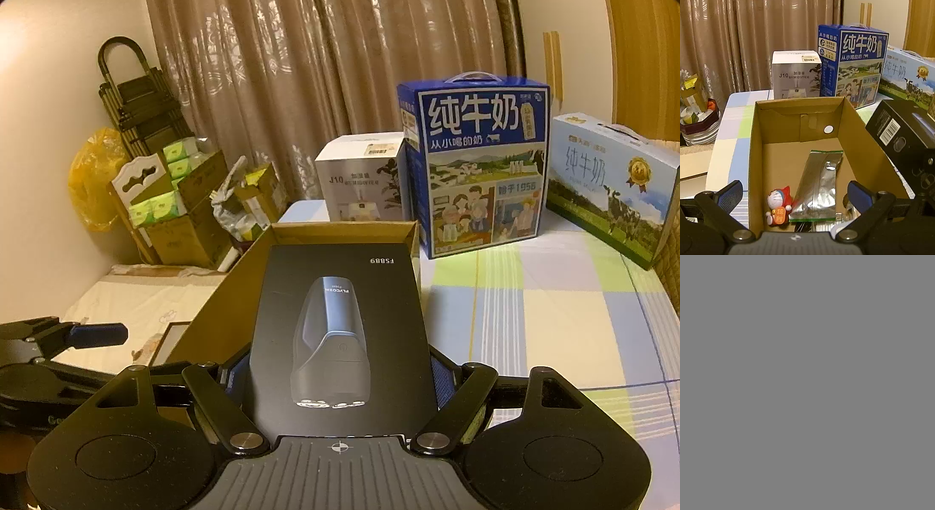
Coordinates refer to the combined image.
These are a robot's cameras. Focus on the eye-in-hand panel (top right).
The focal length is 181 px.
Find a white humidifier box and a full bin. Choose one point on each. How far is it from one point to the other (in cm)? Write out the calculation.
White humidifier box: at (796, 73), depth ≈ 46.5 cm
Full bin: at (696, 121), depth ≈ 94.2 cm
Difference across the image ≈ 58.9 cm
Depth difference = 94.2 - 46.5 = 47.7 cm
Distance = sqrt(difference across the image^2 + depth difference^2) = sqrt(58.9^2 + 47.7^2) = 75.8 cm
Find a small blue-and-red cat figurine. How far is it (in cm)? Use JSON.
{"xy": [779, 204], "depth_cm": 29.5}
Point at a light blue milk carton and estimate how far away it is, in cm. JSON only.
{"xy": [911, 77], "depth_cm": 57.1}
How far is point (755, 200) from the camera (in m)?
0.25
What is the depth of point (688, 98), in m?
0.89
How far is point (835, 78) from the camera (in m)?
0.48
